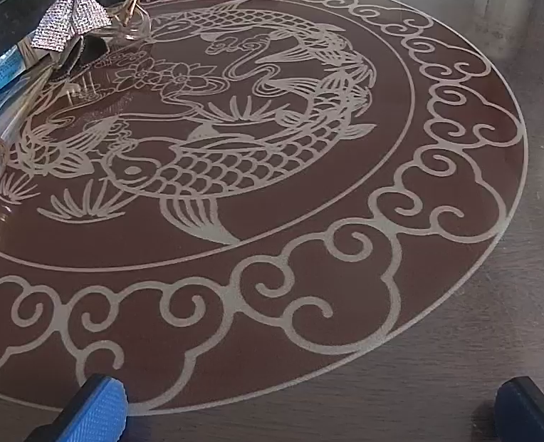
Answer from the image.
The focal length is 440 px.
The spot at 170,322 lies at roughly 0.130m from the camera.
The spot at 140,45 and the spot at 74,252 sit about 0.158m from each other.
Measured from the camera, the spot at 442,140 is 0.176m away.
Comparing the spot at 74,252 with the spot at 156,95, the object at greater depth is the spot at 156,95.
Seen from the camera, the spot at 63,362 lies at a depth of 0.122m.
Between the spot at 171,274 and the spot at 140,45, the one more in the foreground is the spot at 171,274.
